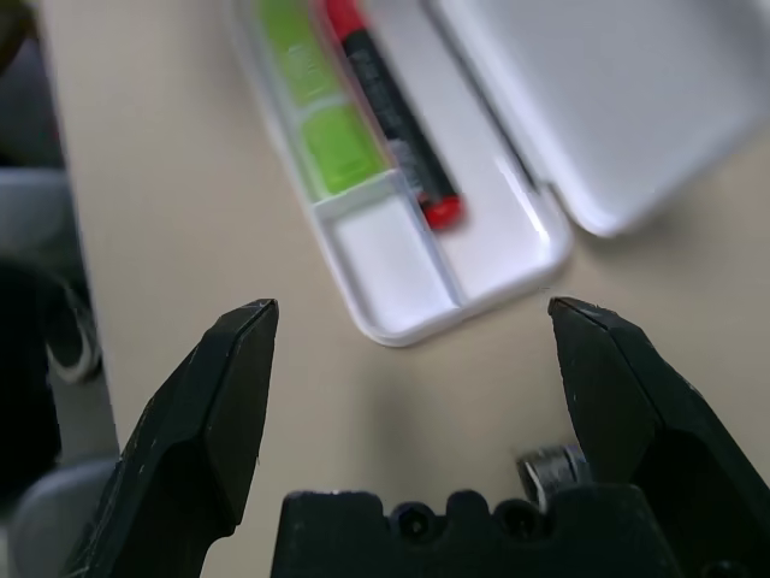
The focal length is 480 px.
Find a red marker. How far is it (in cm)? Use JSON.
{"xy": [439, 201], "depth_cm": 17.9}
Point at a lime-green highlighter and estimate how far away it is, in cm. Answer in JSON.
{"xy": [341, 143], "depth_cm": 19.3}
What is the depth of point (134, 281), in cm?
20.5
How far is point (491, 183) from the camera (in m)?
0.190
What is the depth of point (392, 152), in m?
0.189
